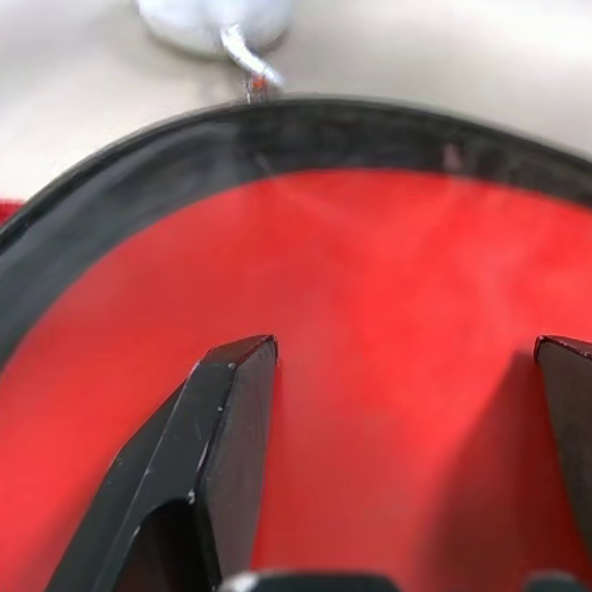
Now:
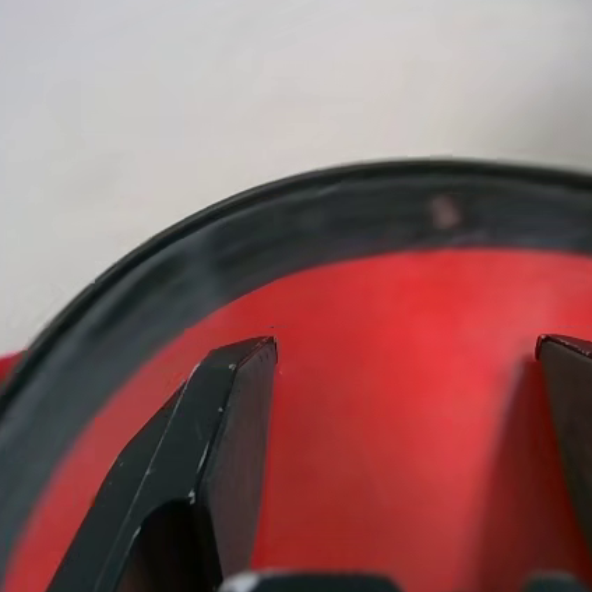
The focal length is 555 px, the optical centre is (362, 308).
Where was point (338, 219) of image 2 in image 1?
[345, 143]
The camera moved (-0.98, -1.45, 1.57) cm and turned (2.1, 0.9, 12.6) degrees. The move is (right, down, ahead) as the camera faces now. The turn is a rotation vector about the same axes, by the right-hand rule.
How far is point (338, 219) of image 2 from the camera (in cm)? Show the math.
In image 1: (345, 143)
Lens distortion: small
Without the rotation = (345, 143) rotated by (-2.1, -0.9, -12.6) degrees = (303, 173)
Disparity in y = 173 - 219 = -46 px
Pixels from centre = 173 - 308 = -135 px
Depth = (focal length * move down - pixels from centre * move ahead) / disparity = (555 * (-1.45) - (-135) * 1.57) / (-46) = (-804.75 - (-211.95)) / (-46) = -592.8 / (-46) = 12.9 cm
